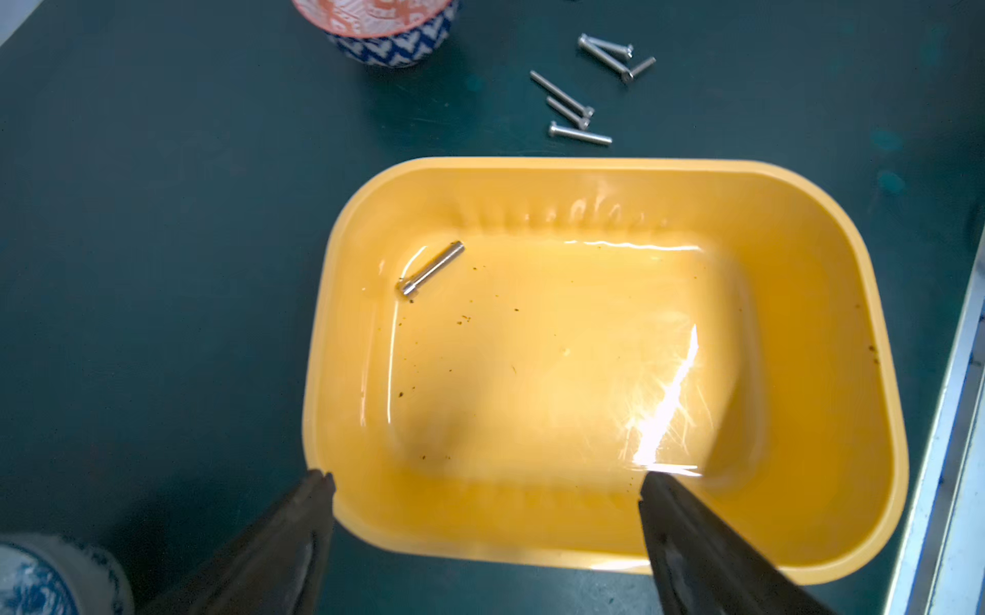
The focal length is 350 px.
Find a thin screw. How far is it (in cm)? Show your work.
Position in the image: (545, 84)
Edge pixels: (530, 75), (592, 115)
Size in the image = √((592 − 530)² + (115 − 75)²) = 74 px
Actual size ≈ 5.4 cm
Depth = focal length × actual size / size in the image = 350 × 5.4 / 74 = 25.5 cm
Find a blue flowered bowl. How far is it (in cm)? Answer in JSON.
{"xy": [377, 43], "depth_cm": 20.7}
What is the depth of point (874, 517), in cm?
13.5
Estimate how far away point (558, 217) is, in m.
0.206
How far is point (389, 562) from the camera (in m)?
0.191
